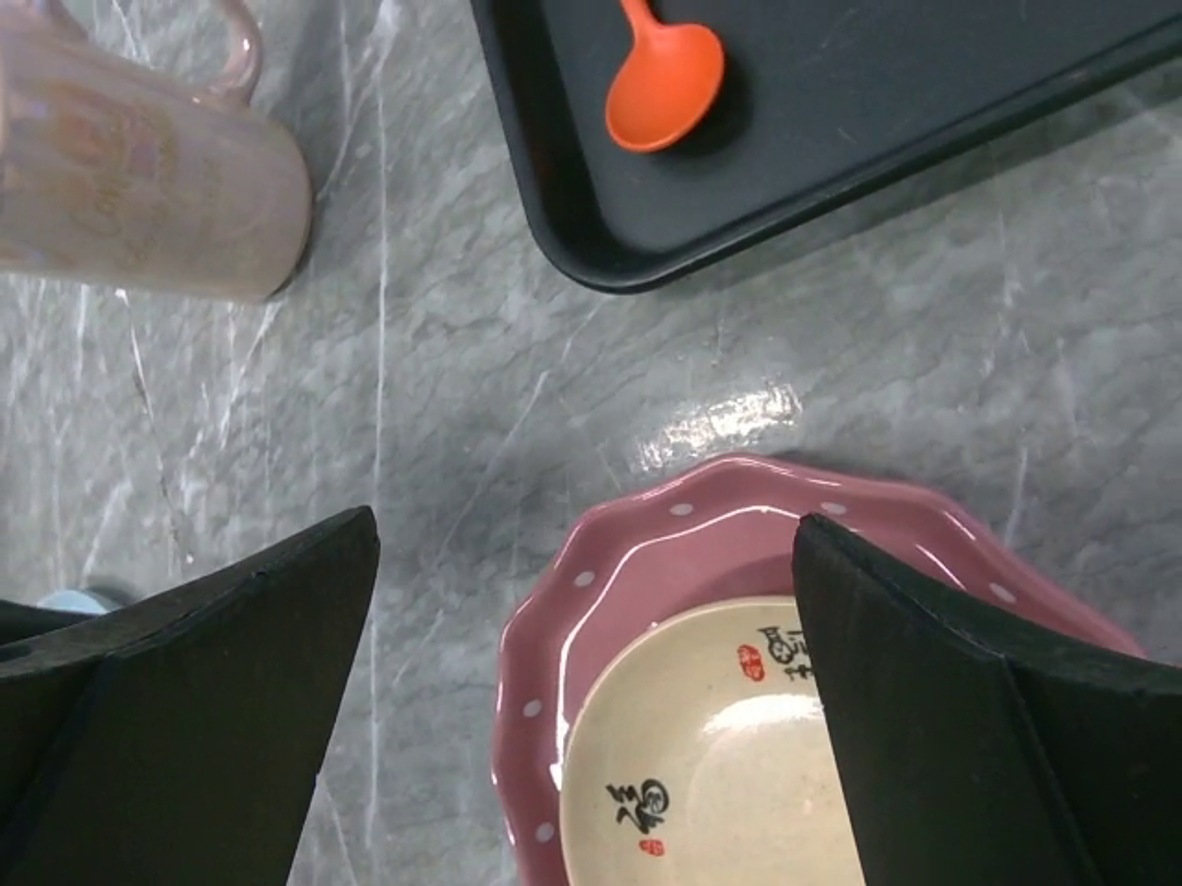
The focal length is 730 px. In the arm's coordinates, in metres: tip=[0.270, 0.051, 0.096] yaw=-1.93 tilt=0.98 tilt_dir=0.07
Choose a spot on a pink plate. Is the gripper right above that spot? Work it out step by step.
Pink plate: at (671, 549)
Going straight down, the gripper lands at: (718, 499)
Offset right in the picture ≈ -0.019 m
Offset up in the picture ≈ -0.017 m
Picture right, in the arm's axes = (cos(yaw), sin(yaw)) = (cos(-1.93), sin(-1.93)) = (-0.352, -0.936)
Picture up, in the arm's axes = (-sin(yaw), cos(yaw)) = (0.936, -0.352)
Move = offset right × picture right + offset up × picture up = -0.019 × (-0.352, -0.936) + (-0.017) × (0.936, -0.352) = (-0.009, 0.024) m
Target = tip + move = (0.270, 0.051) + (-0.009, 0.024) = (0.261, 0.075) m
Distance to move = √((-0.009)² + 0.024²) = 0.026 m
Lined up (within 0.02 m)? 0.026 ≥ 0.02, so no
